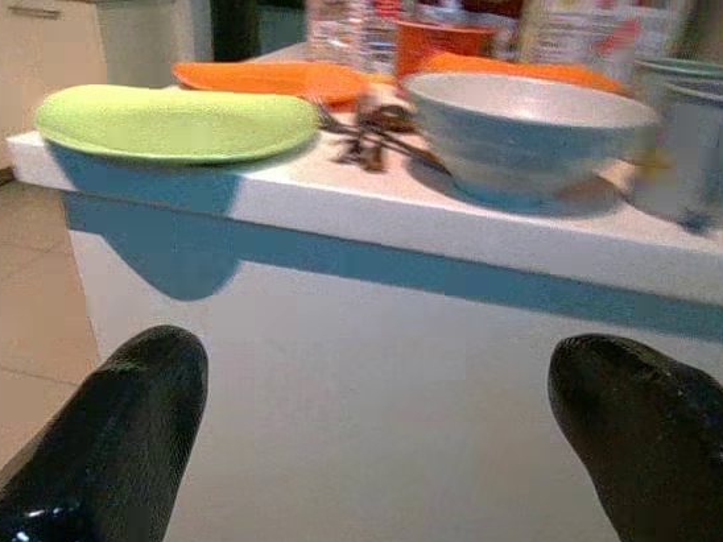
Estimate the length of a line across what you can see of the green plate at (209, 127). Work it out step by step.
True span ≈ 20.9 cm
Edge pixels: (36, 117), (312, 134)
Span in the image = sqrt((312 - 36)^2 + (134 - 117)^2) = 277 px
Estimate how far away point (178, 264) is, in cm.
44.1
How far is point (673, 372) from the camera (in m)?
0.074
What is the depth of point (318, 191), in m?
0.355
